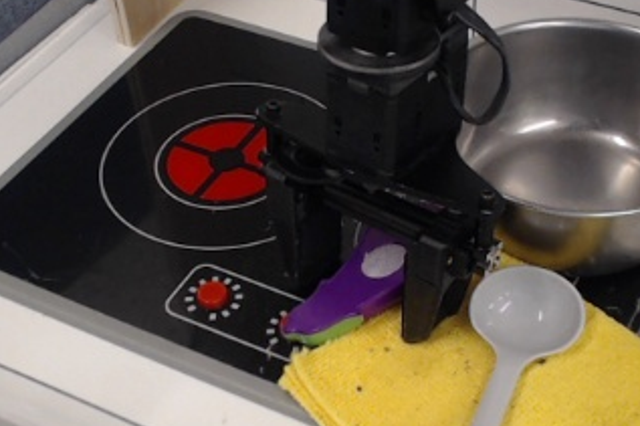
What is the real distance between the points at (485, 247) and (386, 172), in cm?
4.2
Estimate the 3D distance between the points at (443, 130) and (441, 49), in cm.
3.6
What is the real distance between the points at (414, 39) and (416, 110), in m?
0.029
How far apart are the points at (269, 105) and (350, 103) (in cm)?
5.2
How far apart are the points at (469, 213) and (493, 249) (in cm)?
1.9
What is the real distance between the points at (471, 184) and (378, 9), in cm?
7.1
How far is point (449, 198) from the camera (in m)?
0.408
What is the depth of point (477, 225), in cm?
41.2
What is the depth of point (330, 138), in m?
0.420
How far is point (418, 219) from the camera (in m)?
0.428
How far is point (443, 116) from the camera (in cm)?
42.7
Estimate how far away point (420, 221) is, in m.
0.427
